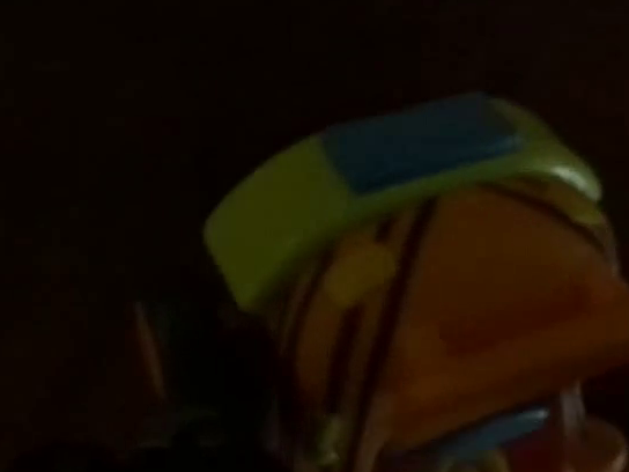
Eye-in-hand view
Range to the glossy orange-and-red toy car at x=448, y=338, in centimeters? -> 13.9 centimeters
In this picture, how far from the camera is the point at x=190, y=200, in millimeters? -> 217 millimeters
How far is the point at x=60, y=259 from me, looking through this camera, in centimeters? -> 22.3 centimeters
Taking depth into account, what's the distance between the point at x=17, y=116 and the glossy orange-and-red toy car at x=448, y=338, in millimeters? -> 125 millimeters
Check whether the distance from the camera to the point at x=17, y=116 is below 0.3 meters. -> yep
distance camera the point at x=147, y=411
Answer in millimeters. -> 242 millimeters
